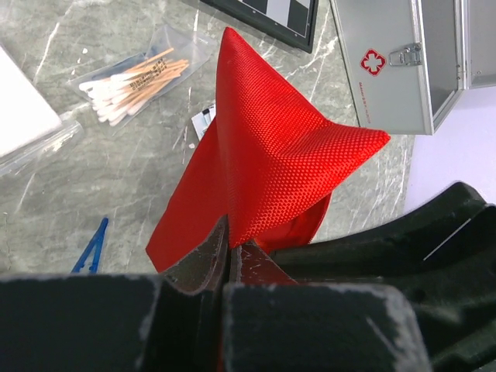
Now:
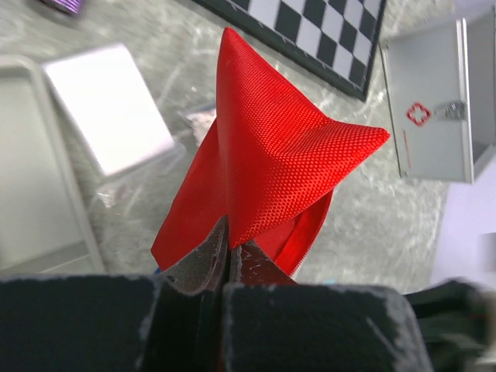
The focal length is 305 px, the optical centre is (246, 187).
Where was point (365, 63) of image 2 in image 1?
[307, 7]
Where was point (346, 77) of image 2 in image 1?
[285, 24]
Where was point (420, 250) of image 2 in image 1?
[387, 207]
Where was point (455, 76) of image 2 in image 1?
[408, 14]
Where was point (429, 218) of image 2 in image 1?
[395, 173]
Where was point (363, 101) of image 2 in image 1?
[310, 51]
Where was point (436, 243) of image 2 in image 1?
[404, 198]
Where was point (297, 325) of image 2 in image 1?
on the gripper
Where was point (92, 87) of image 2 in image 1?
out of view
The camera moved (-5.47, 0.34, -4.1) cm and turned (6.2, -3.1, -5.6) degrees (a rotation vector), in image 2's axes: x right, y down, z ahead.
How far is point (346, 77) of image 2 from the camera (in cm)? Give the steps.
In image 1: (285, 24)
Lens distortion: small
With the camera's turn undone = (285, 24) rotated by (-6.2, 3.1, 5.6) degrees = (313, 68)
Shift in x = 313 − 346 = -33 px
Pixels from centre = 313 − 246 = 67 px
Depth = (focal length × move right − pixels from centre × move ahead) ÷ shift = (305 × (-5.47) − 67 × (-4.1)) ÷ (-33) = (-1668.35 − (-274.7)) ÷ (-33) = -1393.65 ÷ (-33) = 42.2 cm
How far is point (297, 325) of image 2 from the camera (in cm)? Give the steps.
In image 1: it moves with the camera, so can't triangulate
Estimated depth ≈ 3.1 cm
